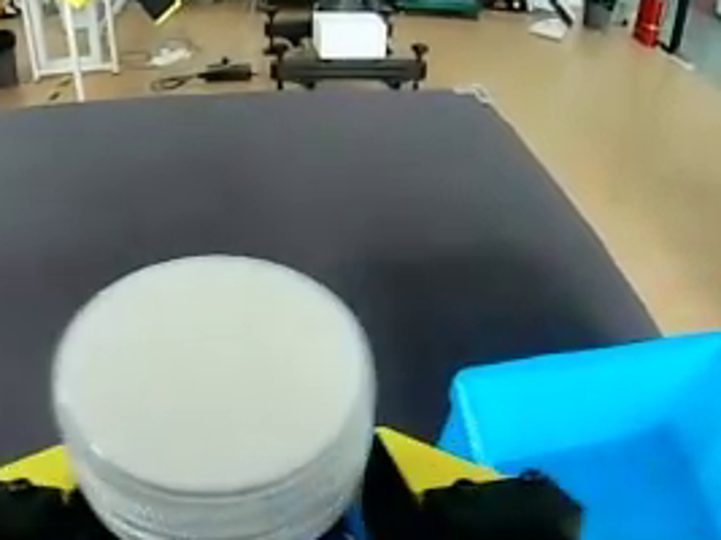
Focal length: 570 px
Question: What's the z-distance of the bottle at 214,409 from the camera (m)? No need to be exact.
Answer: The depth is 0.07 meters.

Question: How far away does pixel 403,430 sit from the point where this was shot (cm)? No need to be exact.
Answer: Estimated at 29 centimeters.

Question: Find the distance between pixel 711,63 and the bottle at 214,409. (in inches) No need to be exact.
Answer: Approximately 180 inches.

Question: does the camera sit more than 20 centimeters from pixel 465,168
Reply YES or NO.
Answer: YES

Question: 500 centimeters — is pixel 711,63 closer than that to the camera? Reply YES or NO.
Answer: YES

